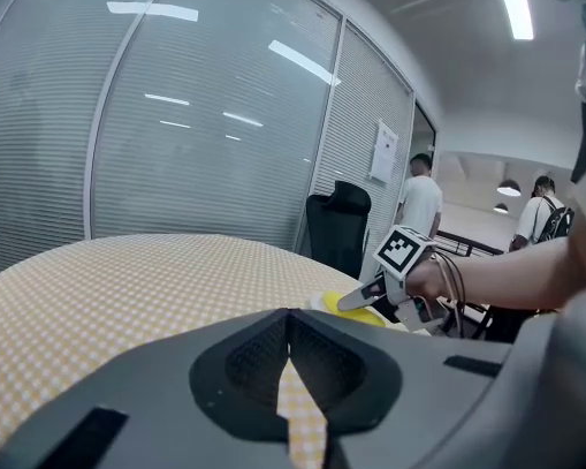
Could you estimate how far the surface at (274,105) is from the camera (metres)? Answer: 0.726
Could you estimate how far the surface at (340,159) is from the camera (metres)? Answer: 1.038
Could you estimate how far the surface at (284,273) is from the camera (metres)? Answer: 0.512
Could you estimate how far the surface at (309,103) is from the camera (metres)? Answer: 0.812
